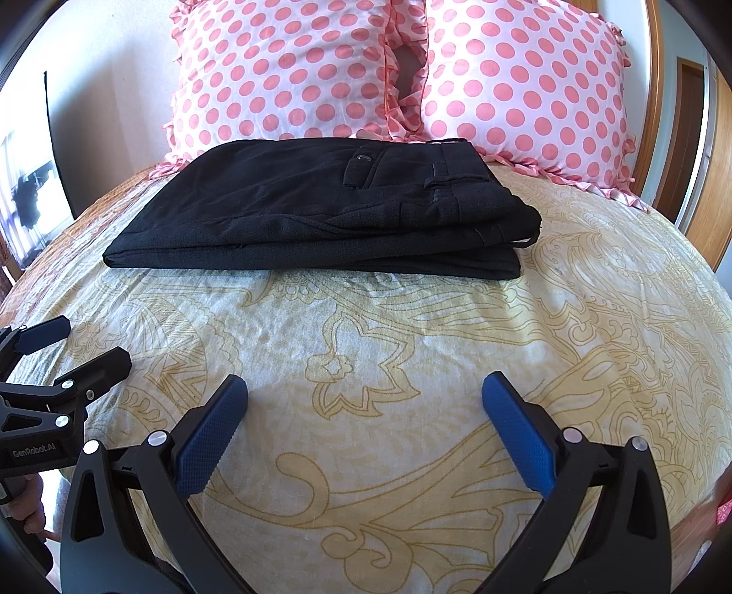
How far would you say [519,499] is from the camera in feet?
0.24

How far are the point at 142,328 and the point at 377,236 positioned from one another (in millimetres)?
156

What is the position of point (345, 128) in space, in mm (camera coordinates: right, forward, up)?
(-29, 365, 249)

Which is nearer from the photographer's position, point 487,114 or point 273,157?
point 273,157

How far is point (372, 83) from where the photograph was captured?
34.1 centimetres

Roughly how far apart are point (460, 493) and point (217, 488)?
91 millimetres

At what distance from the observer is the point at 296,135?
0.37 m

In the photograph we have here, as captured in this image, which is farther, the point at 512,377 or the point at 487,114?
the point at 487,114

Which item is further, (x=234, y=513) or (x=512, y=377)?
(x=512, y=377)

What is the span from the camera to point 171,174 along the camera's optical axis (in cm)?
38.9

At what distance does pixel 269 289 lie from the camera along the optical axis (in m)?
0.16

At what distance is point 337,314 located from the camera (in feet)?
0.48

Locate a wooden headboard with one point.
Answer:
[654, 92]

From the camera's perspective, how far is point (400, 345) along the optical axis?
13.1cm

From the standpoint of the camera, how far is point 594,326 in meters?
0.13

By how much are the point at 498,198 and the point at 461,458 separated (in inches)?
5.37

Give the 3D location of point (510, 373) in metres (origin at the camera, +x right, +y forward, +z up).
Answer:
(0.067, 0.115, -0.036)

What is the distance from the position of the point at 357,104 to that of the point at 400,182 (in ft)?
0.81
